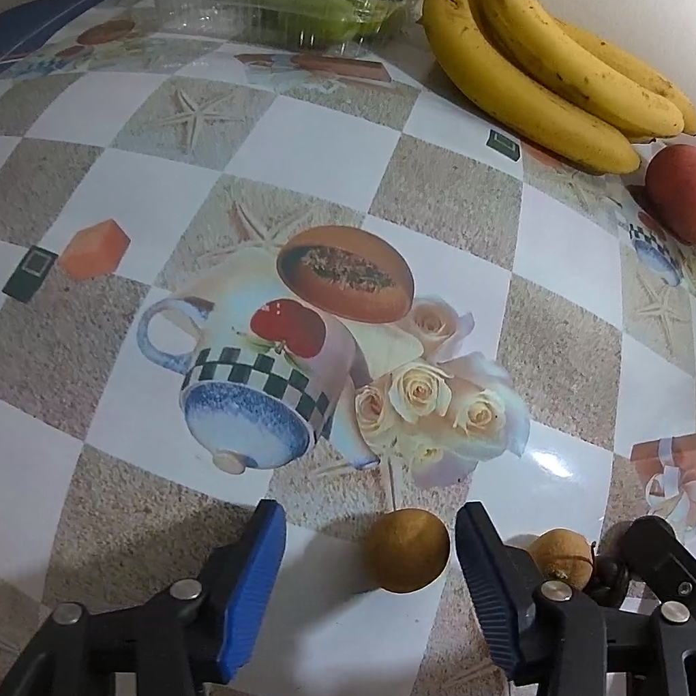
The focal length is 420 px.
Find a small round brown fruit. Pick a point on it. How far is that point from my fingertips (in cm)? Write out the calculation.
Where the fingertips would meet: pixel (365, 508), depth ≈ 13.1 cm
Small round brown fruit: pixel (406, 545), depth ≈ 11.2 cm
Ahead = object depth − fingertip depth = 11.2 − 13.1 = -1.9 cm
Right of the fingertips ≈ 1.1 cm
Down from the fingertips ≈ 0.6 cm
Straight-line distance = √(ahead² + right² + down²) = √((-1.9)² + 1.1² + 0.6²) = 2.3 cm
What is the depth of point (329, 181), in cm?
16.1
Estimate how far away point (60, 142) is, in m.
0.139
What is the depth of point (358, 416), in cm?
14.0
